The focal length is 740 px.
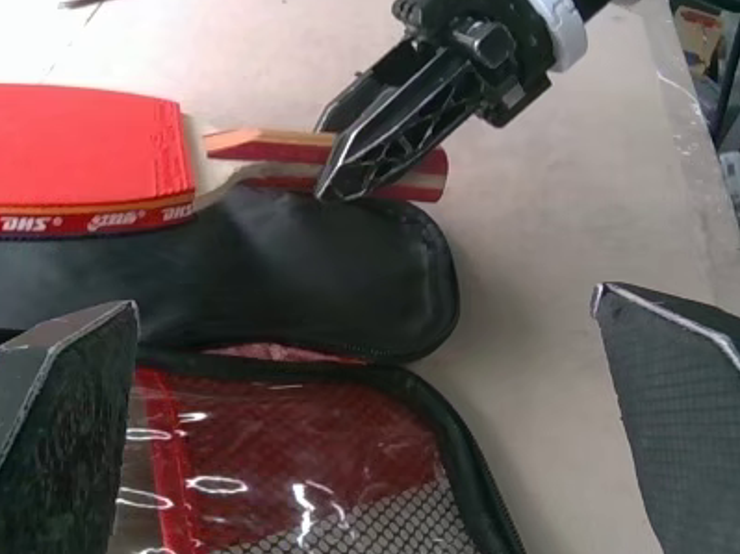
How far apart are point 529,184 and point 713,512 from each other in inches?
12.37

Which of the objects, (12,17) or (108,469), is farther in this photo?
(12,17)

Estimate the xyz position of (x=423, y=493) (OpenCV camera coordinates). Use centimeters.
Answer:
(1.8, 7.3, 24.8)

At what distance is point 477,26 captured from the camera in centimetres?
24.7

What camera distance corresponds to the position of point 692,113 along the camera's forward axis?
0.438 meters

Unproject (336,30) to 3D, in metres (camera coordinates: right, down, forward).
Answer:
(-0.020, -0.151, 0.447)

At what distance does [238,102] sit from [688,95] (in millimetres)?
269

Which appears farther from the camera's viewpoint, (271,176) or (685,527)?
(271,176)

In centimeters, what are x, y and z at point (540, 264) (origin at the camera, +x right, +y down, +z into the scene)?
(7.8, -0.6, 34.2)

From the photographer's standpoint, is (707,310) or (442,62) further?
(442,62)

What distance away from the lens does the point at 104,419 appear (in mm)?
83

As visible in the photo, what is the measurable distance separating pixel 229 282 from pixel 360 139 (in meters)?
0.080

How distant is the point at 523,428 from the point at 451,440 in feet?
0.115

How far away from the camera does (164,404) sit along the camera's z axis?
0.808ft

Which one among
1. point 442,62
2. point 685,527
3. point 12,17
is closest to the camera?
point 685,527

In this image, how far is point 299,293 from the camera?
29.6 centimetres

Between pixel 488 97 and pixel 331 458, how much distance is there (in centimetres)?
13.8

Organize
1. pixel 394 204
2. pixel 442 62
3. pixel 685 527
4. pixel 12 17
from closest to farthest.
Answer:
1. pixel 685 527
2. pixel 442 62
3. pixel 394 204
4. pixel 12 17

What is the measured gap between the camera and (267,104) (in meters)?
0.388

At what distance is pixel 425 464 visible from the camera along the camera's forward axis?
0.838 ft

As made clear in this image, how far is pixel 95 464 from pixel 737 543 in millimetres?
66

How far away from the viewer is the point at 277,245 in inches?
12.13

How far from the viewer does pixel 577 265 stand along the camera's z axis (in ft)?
1.130
